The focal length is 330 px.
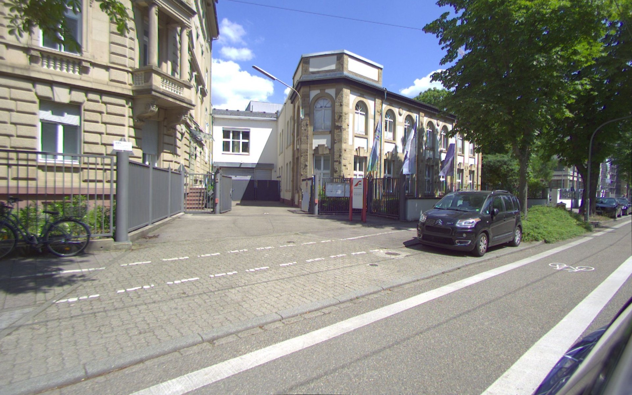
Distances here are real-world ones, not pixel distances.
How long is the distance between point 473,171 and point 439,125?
7.89 m

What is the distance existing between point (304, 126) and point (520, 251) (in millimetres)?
14458

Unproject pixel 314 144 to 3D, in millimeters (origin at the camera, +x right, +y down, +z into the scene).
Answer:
(164, -2999, 20735)

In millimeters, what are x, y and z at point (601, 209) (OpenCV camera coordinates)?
(20244, 1040, 22817)

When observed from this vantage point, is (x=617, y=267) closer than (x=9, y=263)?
No

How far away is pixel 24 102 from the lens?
1052 cm

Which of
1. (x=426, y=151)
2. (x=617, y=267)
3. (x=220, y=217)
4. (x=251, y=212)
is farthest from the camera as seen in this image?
(x=426, y=151)

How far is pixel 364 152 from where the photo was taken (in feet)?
70.6

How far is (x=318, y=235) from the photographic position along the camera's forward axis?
9.98 meters

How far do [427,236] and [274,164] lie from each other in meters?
28.9

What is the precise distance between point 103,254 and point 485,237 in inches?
346

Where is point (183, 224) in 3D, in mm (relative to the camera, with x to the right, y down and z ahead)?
(-4319, 1018, 11019)

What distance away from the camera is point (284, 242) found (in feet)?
28.5

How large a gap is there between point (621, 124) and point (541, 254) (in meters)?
18.3

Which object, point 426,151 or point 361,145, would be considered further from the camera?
point 426,151

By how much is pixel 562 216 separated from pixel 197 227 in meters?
15.0

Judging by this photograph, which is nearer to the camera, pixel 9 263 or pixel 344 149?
pixel 9 263

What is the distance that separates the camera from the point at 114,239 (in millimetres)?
7404

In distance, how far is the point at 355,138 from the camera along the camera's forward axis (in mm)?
20981

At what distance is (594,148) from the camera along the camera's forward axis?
65.6 ft

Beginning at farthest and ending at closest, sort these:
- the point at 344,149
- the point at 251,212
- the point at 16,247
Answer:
the point at 344,149
the point at 251,212
the point at 16,247

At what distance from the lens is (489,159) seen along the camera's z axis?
3664cm

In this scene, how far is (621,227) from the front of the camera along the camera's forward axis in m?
15.9
